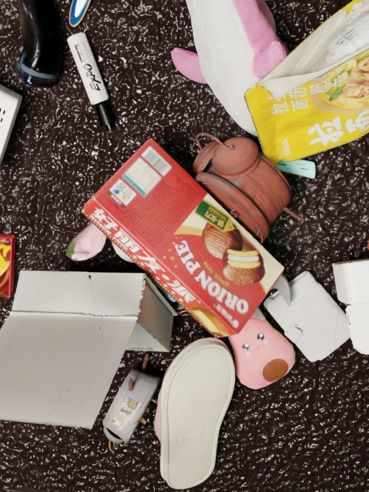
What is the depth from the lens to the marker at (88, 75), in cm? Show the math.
Opposite edges: (75, 33), (110, 129)
True span across the line of sight ≈ 13.3 cm
Span in the image = √((110 - 75)² + (129 - 33)²) = 102 px
Focal length ≈ 630 px
Depth = focal length · true span / span in the image = 630 · 13.3 / 102 = 82.1 cm
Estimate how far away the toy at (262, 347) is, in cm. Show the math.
Opposite edges: (243, 327), (285, 375)
True span across the line of sight ≈ 9.0 cm
Span in the image = √((285 - 243)² + (375 - 327)²) = 64 px
Depth = focal length · true span / span in the image = 630 · 9.0 / 64 = 88.6 cm
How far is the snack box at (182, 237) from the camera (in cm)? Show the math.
Opposite edges: (113, 174), (255, 310)
True span across the line of sight ≈ 24.0 cm
Span in the image = √((255 - 113)² + (310 - 174)²) = 197 px
Depth = focal length · true span / span in the image = 630 · 24.0 / 197 = 76.8 cm
